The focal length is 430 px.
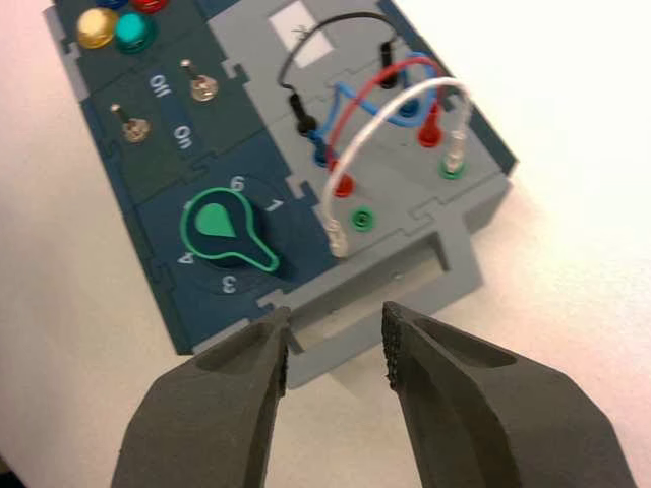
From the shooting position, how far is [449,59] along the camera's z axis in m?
0.355

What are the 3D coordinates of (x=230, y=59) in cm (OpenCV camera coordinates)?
(-6.5, -12.5, 29.0)

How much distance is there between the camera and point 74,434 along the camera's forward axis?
34.2 cm

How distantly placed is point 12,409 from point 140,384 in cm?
12.5

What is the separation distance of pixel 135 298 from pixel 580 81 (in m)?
0.392

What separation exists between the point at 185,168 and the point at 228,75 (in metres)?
0.070

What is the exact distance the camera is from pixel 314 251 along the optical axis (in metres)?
0.247

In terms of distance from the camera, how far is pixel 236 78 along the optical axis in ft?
0.936

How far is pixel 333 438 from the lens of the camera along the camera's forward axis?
30.6 cm

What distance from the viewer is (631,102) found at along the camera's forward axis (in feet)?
1.053

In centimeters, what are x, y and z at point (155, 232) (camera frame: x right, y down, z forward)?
(-10.8, -0.7, 26.9)

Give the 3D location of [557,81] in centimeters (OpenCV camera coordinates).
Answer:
(17.6, -12.4, 33.4)

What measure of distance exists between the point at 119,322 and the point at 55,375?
7.3 cm

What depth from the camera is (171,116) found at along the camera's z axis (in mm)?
287

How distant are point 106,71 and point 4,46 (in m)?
0.264

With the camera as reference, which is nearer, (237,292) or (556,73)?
(237,292)

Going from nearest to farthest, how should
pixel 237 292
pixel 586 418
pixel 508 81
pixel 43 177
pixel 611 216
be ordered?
pixel 586 418 → pixel 237 292 → pixel 611 216 → pixel 508 81 → pixel 43 177

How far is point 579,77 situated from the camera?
0.332 meters

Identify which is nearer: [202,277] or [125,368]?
[202,277]

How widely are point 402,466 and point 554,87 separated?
0.980 ft

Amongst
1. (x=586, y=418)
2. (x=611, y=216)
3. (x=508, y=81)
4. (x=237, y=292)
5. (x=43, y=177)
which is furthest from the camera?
(x=43, y=177)

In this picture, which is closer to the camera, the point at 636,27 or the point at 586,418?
the point at 586,418

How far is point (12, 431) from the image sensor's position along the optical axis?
0.354m
